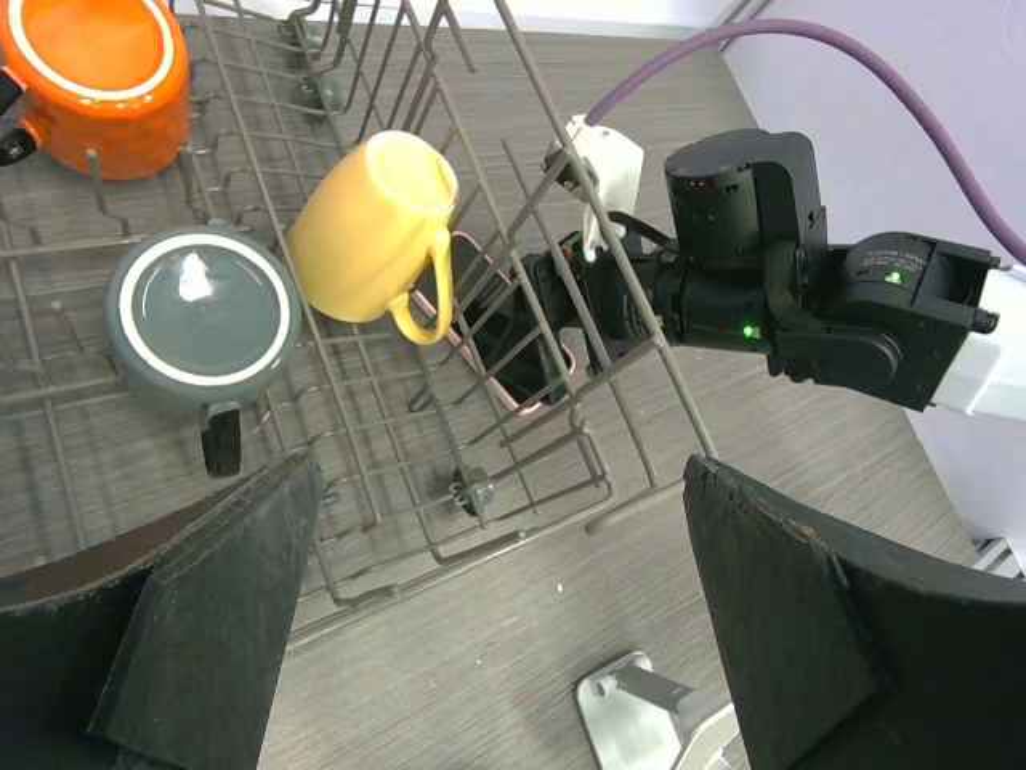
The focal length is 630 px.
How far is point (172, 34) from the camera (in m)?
0.329
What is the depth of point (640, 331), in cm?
38.8
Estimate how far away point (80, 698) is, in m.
0.066
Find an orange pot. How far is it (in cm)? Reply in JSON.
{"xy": [98, 68], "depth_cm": 31.6}
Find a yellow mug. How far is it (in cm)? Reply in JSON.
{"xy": [369, 231], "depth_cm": 33.9}
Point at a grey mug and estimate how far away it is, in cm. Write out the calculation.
Position in the image: (201, 305)
Edges: (159, 407), (238, 233)
Apparent span = sqrt((238 - 159)**2 + (407 - 233)**2) = 191 px
Physical span ~ 9.0 cm
Depth = focal length * physical span / apparent span = 630 * 9.0 / 191 = 29.7 cm
